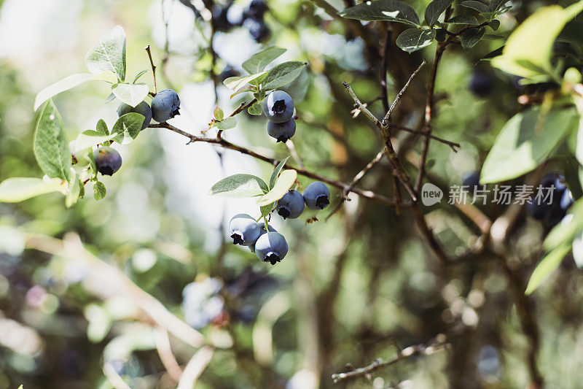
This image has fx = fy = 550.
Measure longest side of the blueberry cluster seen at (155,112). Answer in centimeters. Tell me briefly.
Approximately 4.6 centimeters.

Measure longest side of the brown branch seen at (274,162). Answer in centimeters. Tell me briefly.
Approximately 13.0 centimeters.

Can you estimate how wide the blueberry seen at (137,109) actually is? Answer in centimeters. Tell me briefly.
Approximately 1.4 centimeters.

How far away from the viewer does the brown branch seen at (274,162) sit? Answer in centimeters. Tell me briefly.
It's roughly 26.2 centimeters from the lens.

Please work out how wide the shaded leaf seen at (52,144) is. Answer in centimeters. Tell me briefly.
1.4 centimeters

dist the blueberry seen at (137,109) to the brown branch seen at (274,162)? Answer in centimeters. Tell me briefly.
Approximately 6.8 centimeters.

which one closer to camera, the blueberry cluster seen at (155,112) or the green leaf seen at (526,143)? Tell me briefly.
The green leaf is nearer the lens.

